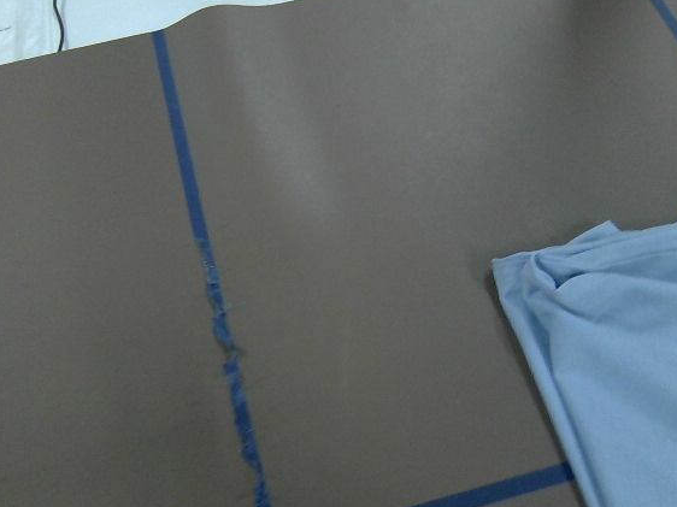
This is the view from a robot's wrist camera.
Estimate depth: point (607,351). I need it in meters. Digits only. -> 0.341
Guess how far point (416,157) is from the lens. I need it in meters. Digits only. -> 0.406
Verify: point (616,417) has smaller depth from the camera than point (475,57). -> Yes
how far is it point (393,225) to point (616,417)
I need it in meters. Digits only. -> 0.177
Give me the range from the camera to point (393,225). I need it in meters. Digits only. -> 0.384
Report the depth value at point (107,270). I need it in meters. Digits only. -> 0.374
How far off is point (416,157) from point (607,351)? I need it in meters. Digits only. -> 0.179
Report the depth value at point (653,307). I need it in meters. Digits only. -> 0.354
